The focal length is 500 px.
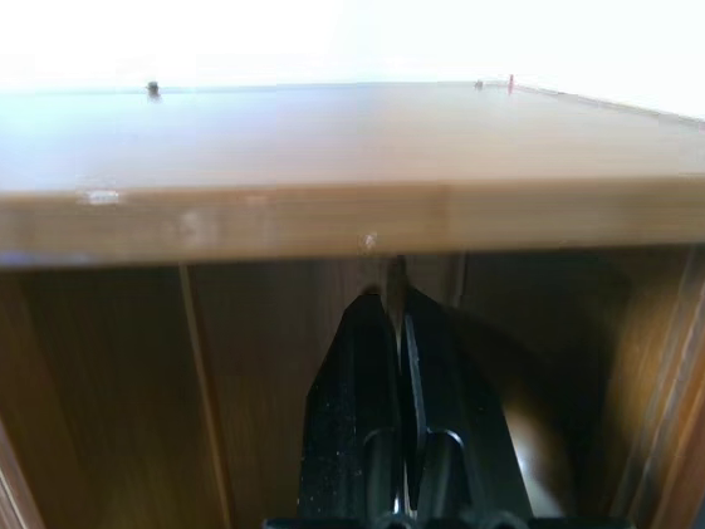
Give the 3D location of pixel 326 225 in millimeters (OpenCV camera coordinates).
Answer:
(-4, -5, 71)

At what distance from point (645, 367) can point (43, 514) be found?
144 millimetres

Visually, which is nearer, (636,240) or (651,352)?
(636,240)

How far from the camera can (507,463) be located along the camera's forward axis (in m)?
0.065

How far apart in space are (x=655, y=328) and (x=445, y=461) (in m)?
0.070

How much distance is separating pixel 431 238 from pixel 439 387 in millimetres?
23

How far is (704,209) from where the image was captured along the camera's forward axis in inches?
2.77

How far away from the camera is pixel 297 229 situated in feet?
0.238

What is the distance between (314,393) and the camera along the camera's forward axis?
76 mm

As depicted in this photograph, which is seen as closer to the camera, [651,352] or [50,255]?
[50,255]

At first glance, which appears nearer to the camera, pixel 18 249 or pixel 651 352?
pixel 18 249

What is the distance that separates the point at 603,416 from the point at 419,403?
58 mm

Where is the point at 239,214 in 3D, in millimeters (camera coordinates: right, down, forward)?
(-17, -7, 73)

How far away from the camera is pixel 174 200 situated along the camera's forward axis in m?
0.067

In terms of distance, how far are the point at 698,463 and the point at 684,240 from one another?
2.54 inches

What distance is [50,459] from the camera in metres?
0.115

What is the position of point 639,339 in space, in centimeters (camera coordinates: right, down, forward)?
(6.7, 1.8, 11.4)

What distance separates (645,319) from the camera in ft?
0.367

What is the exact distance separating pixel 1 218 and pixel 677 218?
9.2 centimetres

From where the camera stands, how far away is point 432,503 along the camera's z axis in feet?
0.218

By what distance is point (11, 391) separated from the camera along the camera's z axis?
10.2 centimetres
